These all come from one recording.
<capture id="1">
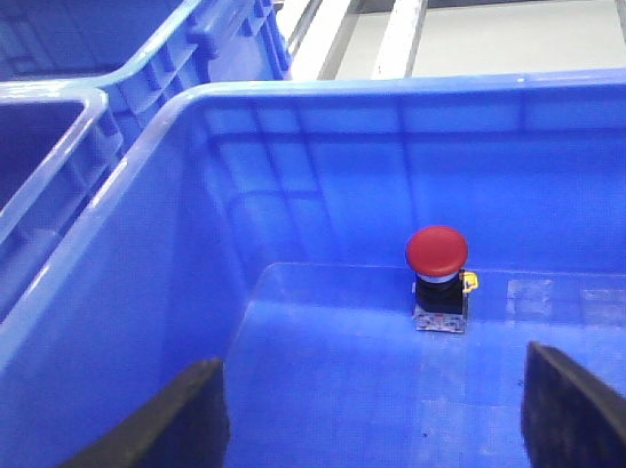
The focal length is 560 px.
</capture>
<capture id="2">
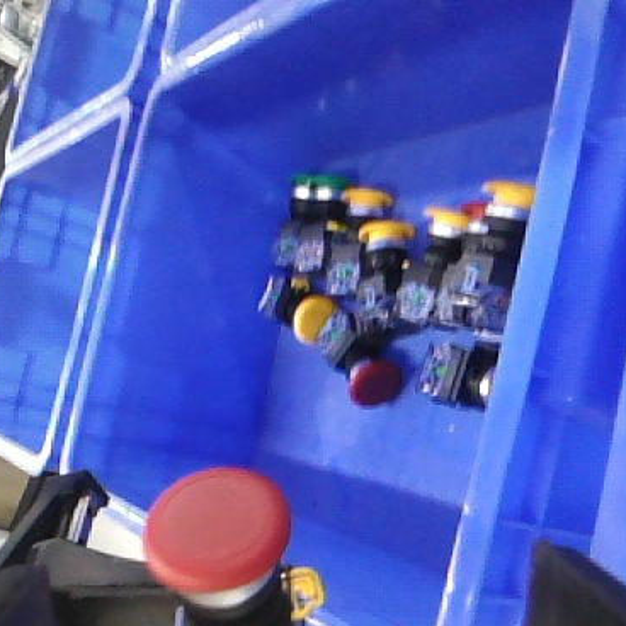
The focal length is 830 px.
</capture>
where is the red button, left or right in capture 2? Left
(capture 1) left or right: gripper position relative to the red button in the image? Left
